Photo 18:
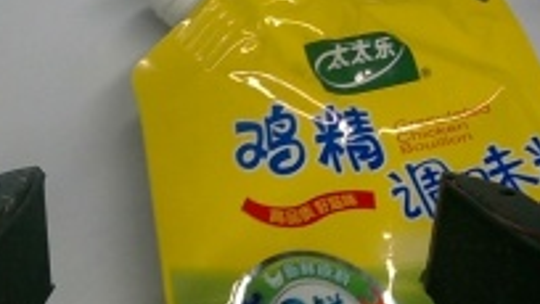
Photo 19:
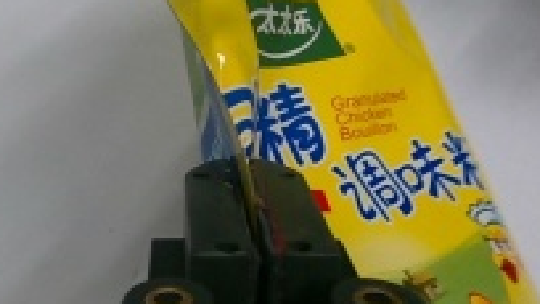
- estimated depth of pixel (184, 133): 0.188 meters.
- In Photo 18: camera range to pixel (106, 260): 0.145 meters.
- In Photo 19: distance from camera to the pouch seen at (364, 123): 0.144 meters.
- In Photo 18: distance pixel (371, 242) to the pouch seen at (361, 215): 0.008 meters.
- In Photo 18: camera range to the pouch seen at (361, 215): 0.162 meters.
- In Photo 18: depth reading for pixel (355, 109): 0.182 meters.
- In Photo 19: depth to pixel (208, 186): 0.101 meters.
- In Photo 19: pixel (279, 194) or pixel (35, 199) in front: Pixel (279, 194).
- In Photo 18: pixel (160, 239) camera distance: 0.136 meters.
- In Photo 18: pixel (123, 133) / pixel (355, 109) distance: 0.071 meters.
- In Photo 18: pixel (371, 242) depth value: 0.157 meters.
